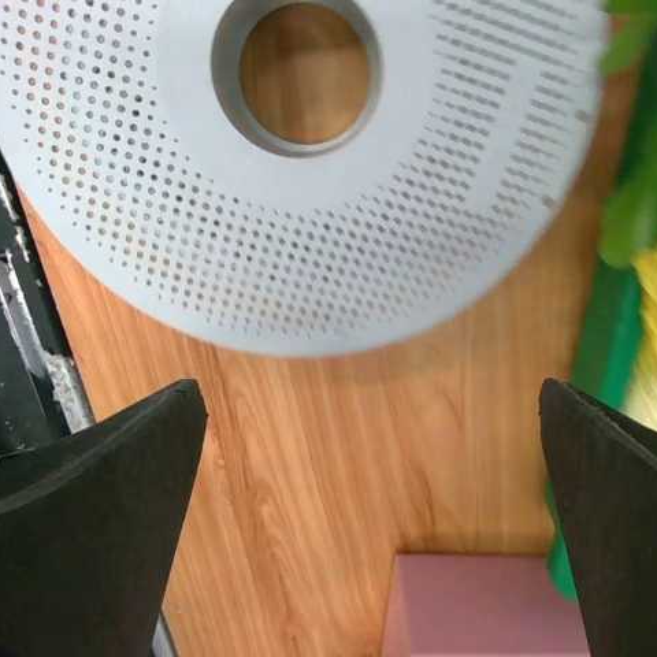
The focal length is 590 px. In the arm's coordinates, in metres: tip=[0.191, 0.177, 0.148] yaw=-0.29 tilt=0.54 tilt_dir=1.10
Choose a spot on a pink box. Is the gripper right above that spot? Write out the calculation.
Pink box: pixel (477, 605)
Where the gripper would land: (338, 308)
Gap right in the image ≈ 0.067 m
Gap up in the image ≈ -0.177 m
Image right, in the arm's axes = (cos(yaw), sin(yaw)) = (cos(-0.29), sin(-0.29)) = (0.958, -0.286)
Image up, in the arm's axes = (-sin(yaw), cos(yaw)) = (0.286, 0.958)
Move = gap right · image right + gap up · image up = 0.067 · (0.958, -0.286) + (-0.177) · (0.286, 0.958) = (0.014, -0.189) m
Target = tip + move = (0.191, 0.177) + (0.014, -0.189) = (0.205, -0.012) m
Distance to move = √(0.014² + (-0.189)²) = 0.190 m
Lined up (within 0.02 m)? 0.190 ≥ 0.02, so no
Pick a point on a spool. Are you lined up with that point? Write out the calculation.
Spool: pixel (299, 249)
Where the gripper would land: (338, 308)
Gap right in the image ≈ -0.013 m
Gap up in the image ≈ 0.022 m
Image right, in the arm's axes = (cos(yaw), sin(yaw)) = (cos(-0.29), sin(-0.29)) = (0.958, -0.286)
Image up, in the arm's axes = (-sin(yaw), cos(yaw)) = (0.286, 0.958)
Move = gap right · image right + gap up · image up = -0.013 · (0.958, -0.286) + 0.022 · (0.286, 0.958) = (-0.006, 0.025) m
Target = tip + move = (0.191, 0.177) + (-0.006, 0.025) = (0.185, 0.202) m
Distance to move = √((-0.006)² + 0.025²) = 0.026 m
Lined up (within 0.02 m)? 0.026 ≥ 0.02, so no
